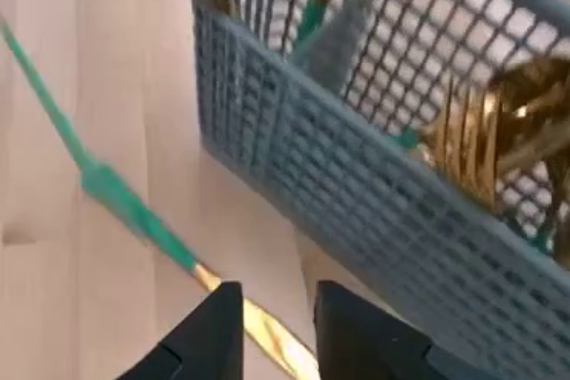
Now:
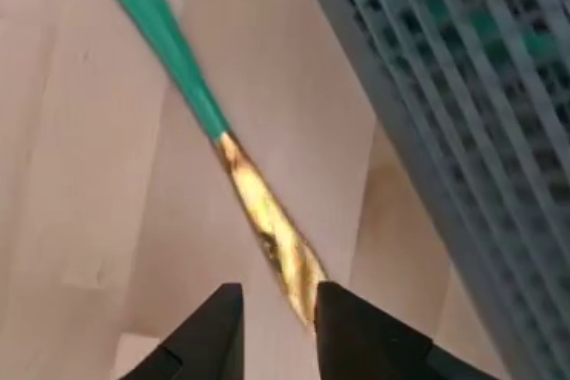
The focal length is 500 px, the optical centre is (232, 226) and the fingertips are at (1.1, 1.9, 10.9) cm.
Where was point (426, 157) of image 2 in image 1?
[340, 242]
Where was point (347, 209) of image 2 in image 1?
[294, 288]
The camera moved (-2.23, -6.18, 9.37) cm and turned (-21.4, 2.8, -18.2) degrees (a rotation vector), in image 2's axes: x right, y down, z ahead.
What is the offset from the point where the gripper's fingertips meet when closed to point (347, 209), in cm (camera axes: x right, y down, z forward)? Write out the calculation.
Same point in image 1: (294, 288)
Lens distortion: small
Corrected for the turn = (294, 288) rotated by (21.4, -2.8, 18.2) degrees = (278, 115)
Parallax in y = 115 - 209 = -94 px
Pixels from centre = 115 - 226 = -111 px
Depth = (focal length · move down - pixels from centre · move ahead) / parallax = (500 · (-6.18) - (-111) · 9.37) / (-94) = (-3090 - (-1040.07)) / (-94) = -2049.93 / (-94) = 21.8 cm
Right of the camera = (x - centre x) · depth / focal length = (347 - 232) · 21.8 / 500 = 5.0 cm
Down from the camera = (y - centre y) · depth / focal length = (209 - 226) · 21.8 / 500 = -0.7 cm
From the fingertips = (right, down, depth) - fingertips = (5.0, -0.7, 21.8) - (1.1, 1.9, 10.9) = (3.9, -2.6, 10.9) cm
Between the fingers? no
